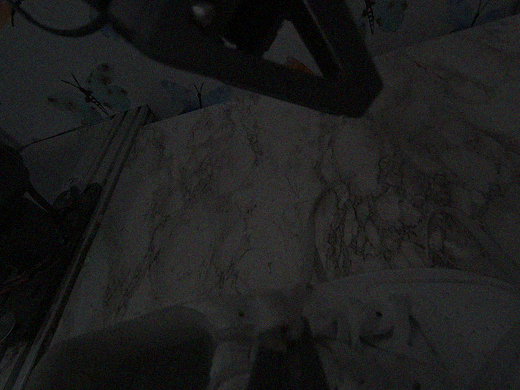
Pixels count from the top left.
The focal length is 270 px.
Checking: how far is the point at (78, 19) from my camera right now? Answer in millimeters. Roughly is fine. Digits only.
451

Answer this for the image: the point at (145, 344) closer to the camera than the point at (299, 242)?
Yep.

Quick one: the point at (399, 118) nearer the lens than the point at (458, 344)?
Nope.

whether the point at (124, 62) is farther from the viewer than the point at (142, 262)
Yep.

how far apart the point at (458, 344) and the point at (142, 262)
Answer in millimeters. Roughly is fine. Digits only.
296

